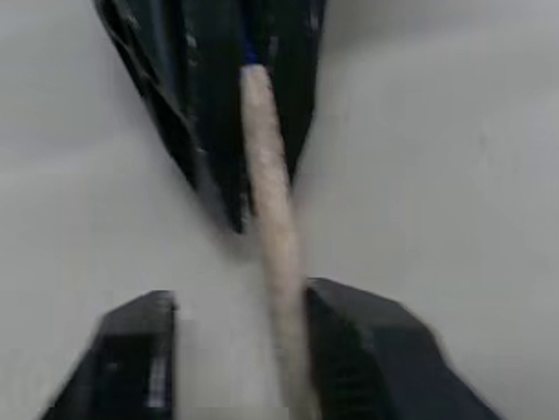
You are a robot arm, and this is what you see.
1. Could you check which is nearer to the camera, the spot at <143, 380> or the spot at <298, 285>? Answer in a sentence.
Pretty sure it's the spot at <143, 380>.
2. From the spot at <143, 380>, how far is the spot at <179, 44>, in metres? Answer in a sentence.
That's roughly 0.052 m.
3. What's the camera depth reading for the spot at <179, 44>, in metres? Tell me briefly.
Close to 0.104 m.
4. Can you tell how far the spot at <134, 273> is from the camera, in metres? Tell me briefly.
Looks like 0.117 m.
5. Please compare the spot at <31, 117> and the spot at <114, 413> and say which is nearer to the camera. Tell me briefly.
The spot at <114, 413>.
6. I want to know how far the spot at <31, 117> is from the spot at <298, 285>. Report lengths in metres. Tell me briefly.
Roughly 0.060 m in a straight line.
7. Where along the depth axis is the spot at <46, 136>, counting from the camera, in metres? Answer in a sentence.
The camera is 0.127 m from the spot at <46, 136>.
8. how far the spot at <134, 273> from the spot at <114, 413>
Report lengths in metres. Tell me briefly.
approx 0.050 m
